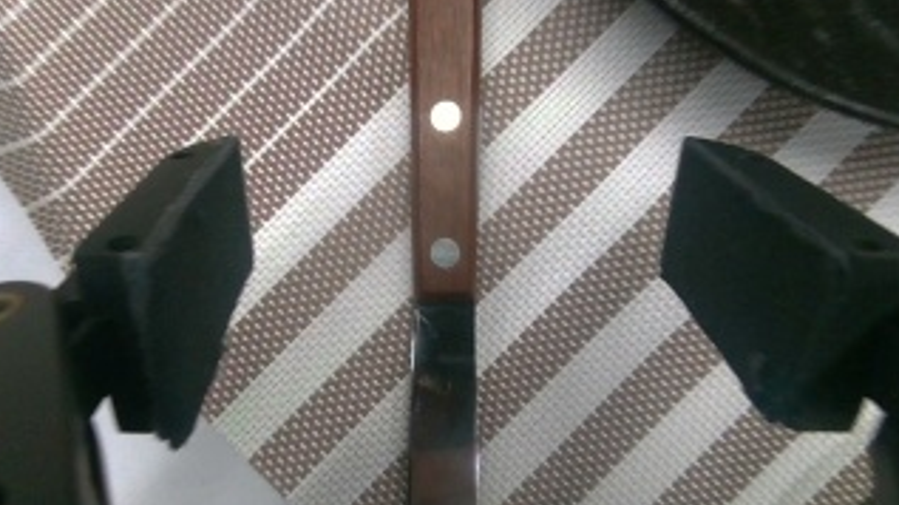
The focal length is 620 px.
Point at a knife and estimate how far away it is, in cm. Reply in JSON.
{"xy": [446, 177], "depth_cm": 12.5}
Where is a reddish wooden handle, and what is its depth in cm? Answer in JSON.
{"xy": [452, 69], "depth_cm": 12.5}
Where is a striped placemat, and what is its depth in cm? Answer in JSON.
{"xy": [120, 26], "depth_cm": 13.7}
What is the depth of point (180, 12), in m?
0.137
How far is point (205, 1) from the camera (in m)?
0.137
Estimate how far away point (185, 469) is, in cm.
13.3
